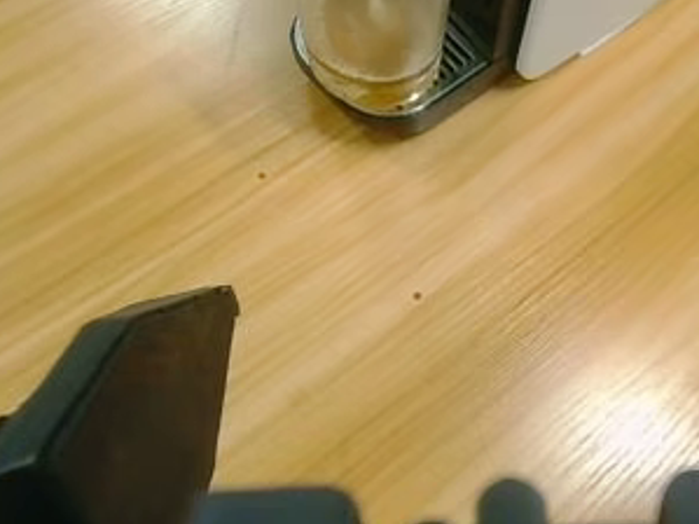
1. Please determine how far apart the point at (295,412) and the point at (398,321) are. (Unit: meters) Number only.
0.063
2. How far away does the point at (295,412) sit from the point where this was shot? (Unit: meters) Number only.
0.312
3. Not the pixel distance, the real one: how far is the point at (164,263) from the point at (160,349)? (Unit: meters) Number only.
0.248
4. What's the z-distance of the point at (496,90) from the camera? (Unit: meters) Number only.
0.383
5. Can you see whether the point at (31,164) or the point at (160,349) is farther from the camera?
point at (31,164)
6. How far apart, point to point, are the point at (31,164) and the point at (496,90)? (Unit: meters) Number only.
0.232
